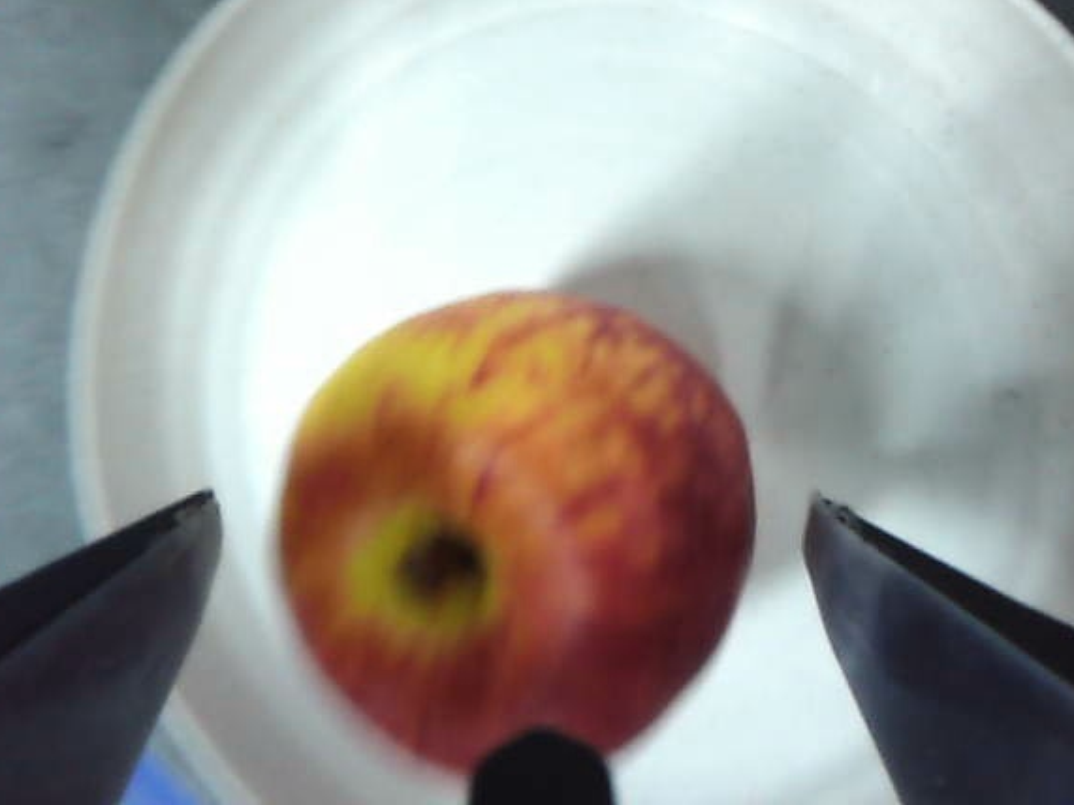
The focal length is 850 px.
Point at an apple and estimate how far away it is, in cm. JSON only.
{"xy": [518, 525], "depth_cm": 10.5}
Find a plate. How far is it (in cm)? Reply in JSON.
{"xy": [482, 128], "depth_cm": 16.9}
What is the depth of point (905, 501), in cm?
14.8
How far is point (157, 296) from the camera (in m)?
0.185
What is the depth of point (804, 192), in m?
0.148
